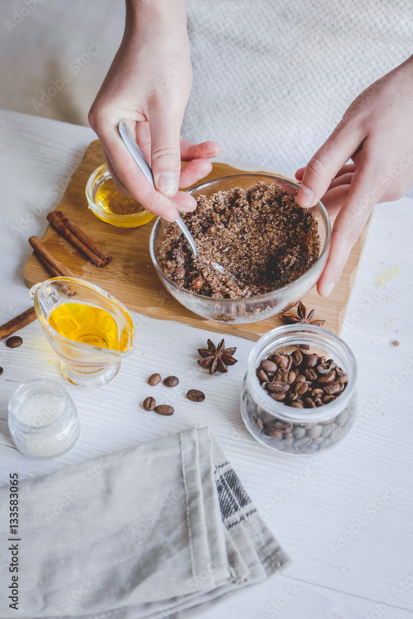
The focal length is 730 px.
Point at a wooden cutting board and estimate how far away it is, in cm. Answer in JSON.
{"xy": [143, 273], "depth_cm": 62.6}
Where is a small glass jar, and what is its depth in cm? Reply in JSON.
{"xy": [290, 418], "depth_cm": 50.1}
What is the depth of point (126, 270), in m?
0.628
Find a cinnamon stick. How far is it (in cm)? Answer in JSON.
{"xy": [77, 240], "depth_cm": 63.7}
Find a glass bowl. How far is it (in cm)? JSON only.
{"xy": [255, 302], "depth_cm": 54.2}
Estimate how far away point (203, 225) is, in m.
0.602
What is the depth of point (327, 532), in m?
0.513
